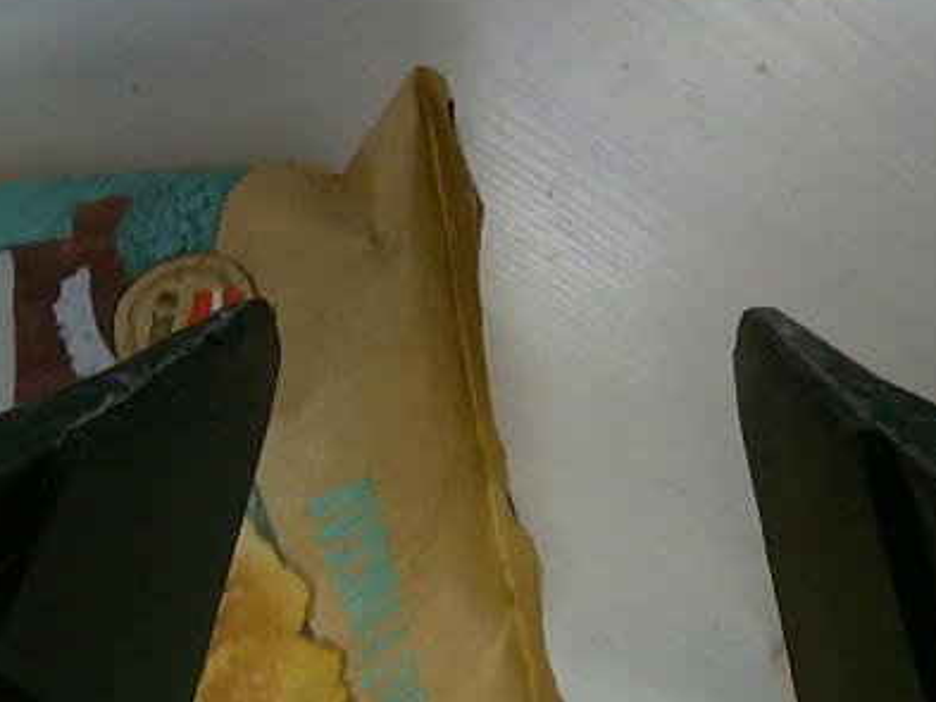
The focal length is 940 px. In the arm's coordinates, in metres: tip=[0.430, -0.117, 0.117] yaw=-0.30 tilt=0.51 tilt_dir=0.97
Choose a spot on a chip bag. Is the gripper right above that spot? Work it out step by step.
Chip bag: pixel (375, 650)
Spot straight below the gripper: (478, 230)
Offset right in the image: about -0.027 m
Offset up in the image: about -0.095 m
Image right, in the arm's axes = (cos(yaw), sin(yaw)) = (cos(-0.30), sin(-0.30)) = (0.955, -0.296)
Image up, in the arm's axes = (-sin(yaw), cos(yaw)) = (0.296, 0.955)
Move = offset right * image right + offset up * image up = -0.027 * (0.955, -0.296) + (-0.095) * (0.296, 0.955) = (-0.054, -0.083) m
New position = tip + move = (0.430, -0.117) + (-0.054, -0.083) = (0.376, -0.200) m
Distance to move = sqrt((-0.054)^2 + (-0.083)^2) = 0.099 m
Lined up (within 0.02 m)? 0.099 >= 0.02, so no
